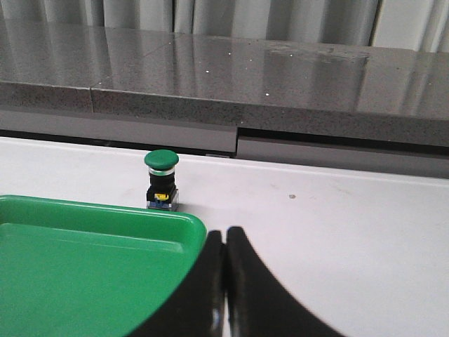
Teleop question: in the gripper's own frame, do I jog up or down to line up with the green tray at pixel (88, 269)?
down
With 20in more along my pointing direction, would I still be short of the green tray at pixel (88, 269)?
no
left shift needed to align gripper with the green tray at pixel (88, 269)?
yes
